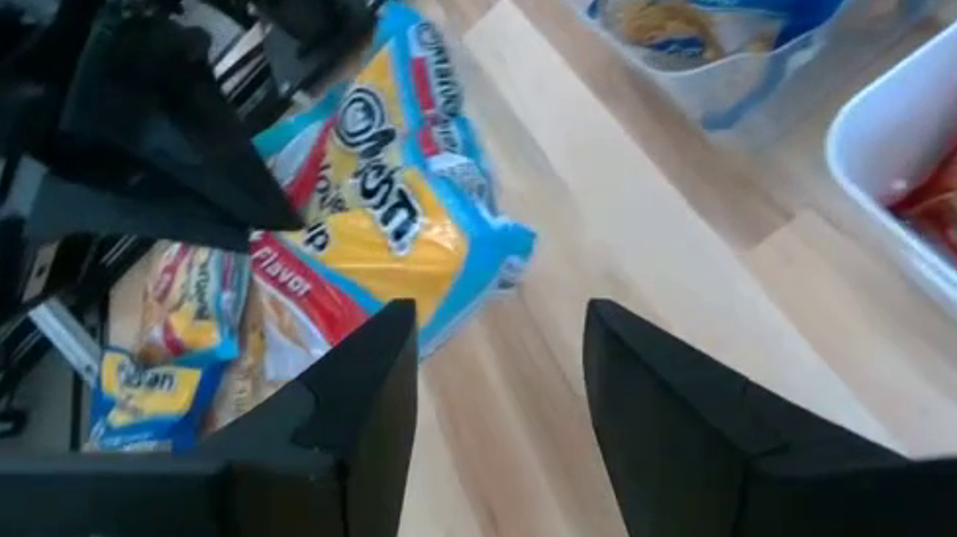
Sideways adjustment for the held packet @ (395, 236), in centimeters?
Left by 3 cm

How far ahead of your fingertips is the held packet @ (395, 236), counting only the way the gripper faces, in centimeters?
Approx. 8 cm

